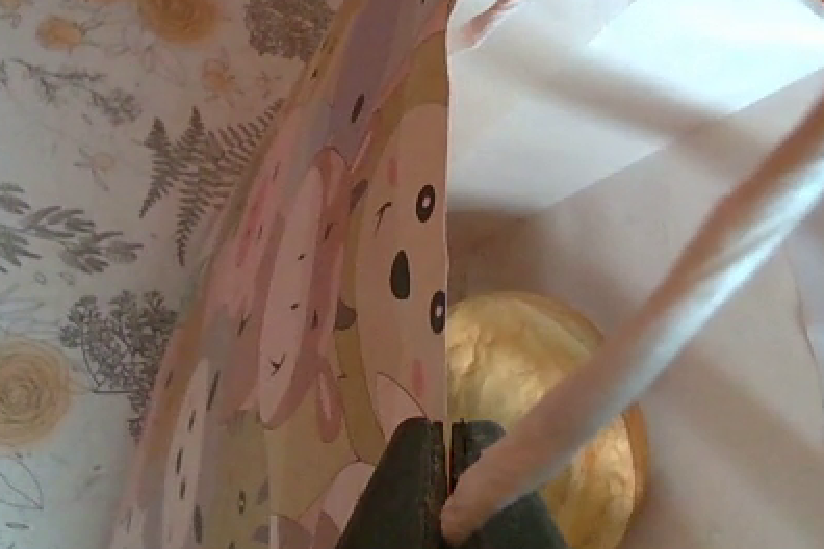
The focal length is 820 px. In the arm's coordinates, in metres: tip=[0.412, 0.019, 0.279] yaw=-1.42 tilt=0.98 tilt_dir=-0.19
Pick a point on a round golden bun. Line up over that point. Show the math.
Round golden bun: at (517, 342)
Spot straight below the gripper: (139, 529)
Error right in the image ≈ 0.075 m
Error up in the image ≈ 0.045 m
Image right, in the arm's axes = (cos(yaw), sin(yaw)) = (cos(-1.42), sin(-1.42)) = (0.150, -0.989)
Image up, in the arm's axes = (-sin(yaw), cos(yaw)) = (0.989, 0.150)
Move = error right × image right + error up × image up = 0.075 × (0.150, -0.989) + 0.045 × (0.989, 0.150) = (0.056, -0.067) m
Target = tip + move = (0.412, 0.019) + (0.056, -0.067) = (0.468, -0.048) m
Length of the move = √(0.056² + (-0.067)²) = 0.087 m
Already lined up (within 0.02 m)? 0.087 ≥ 0.02, so no
